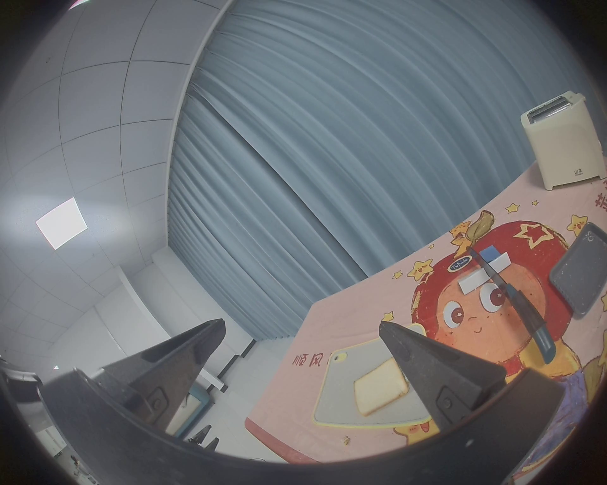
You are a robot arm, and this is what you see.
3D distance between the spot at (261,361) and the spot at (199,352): 3.04 m
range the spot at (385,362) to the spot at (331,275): 1.01 m
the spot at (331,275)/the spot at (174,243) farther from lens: the spot at (174,243)
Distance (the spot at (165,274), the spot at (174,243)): 0.71 m
